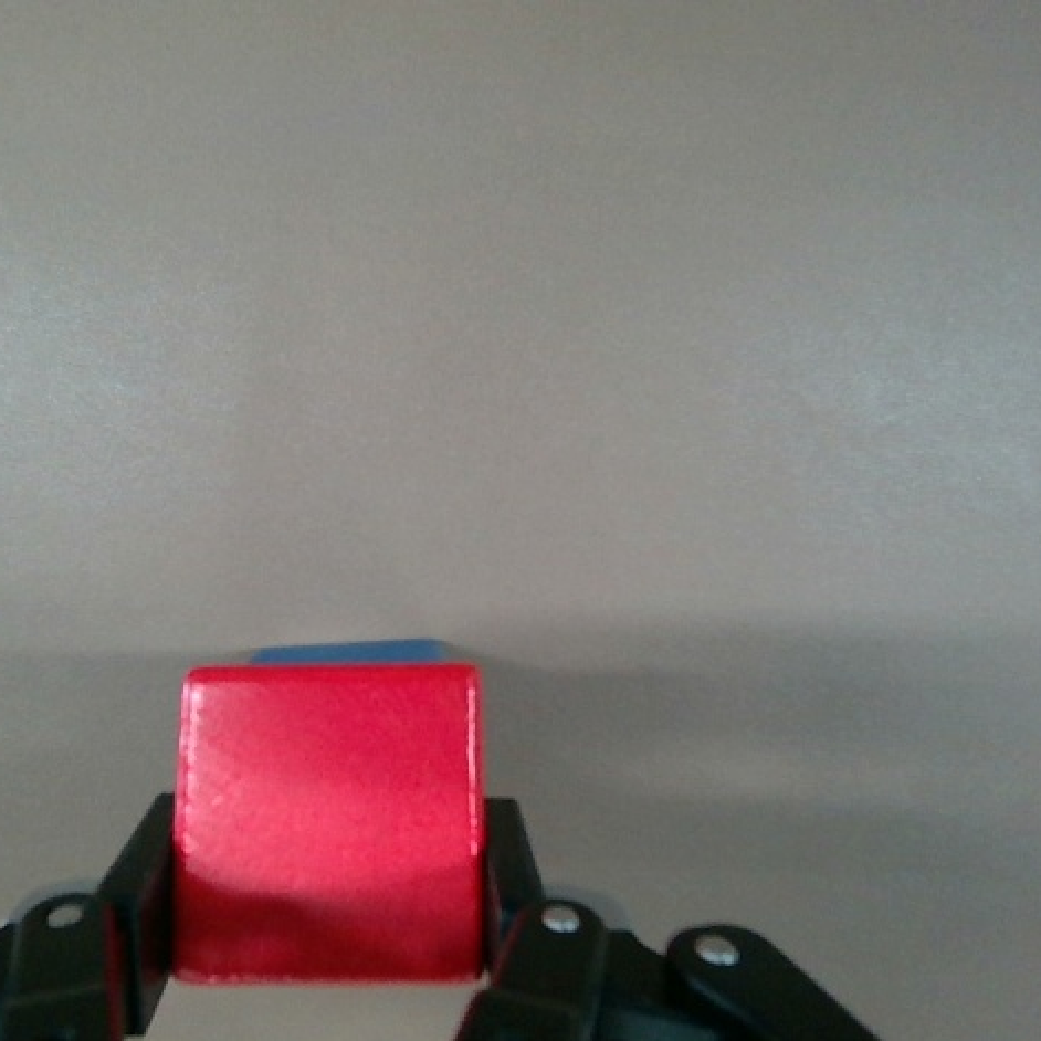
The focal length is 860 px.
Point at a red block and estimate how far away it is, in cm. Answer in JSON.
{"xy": [328, 823], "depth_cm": 13.4}
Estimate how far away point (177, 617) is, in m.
0.235
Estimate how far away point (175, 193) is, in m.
0.232
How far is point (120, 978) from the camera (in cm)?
11.1
